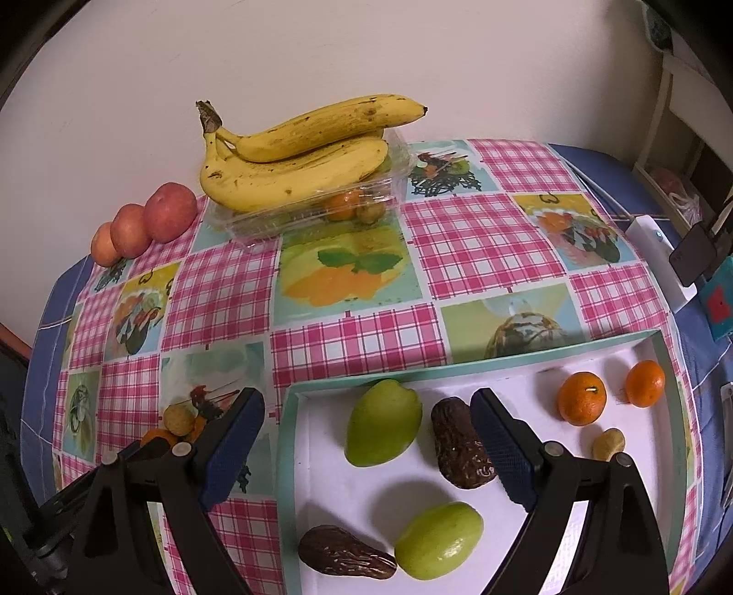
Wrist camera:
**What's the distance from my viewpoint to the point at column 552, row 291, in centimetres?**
18.6

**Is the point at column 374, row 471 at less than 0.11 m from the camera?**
no

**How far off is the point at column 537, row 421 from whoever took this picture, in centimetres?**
15.0

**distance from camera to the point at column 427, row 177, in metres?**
0.281

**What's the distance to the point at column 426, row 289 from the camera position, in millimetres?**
203

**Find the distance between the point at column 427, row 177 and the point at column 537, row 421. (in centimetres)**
26.2

